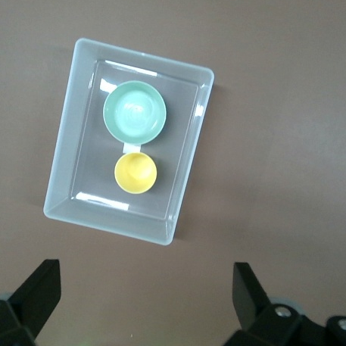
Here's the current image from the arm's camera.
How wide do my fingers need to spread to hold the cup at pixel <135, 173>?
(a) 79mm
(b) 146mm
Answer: (a)
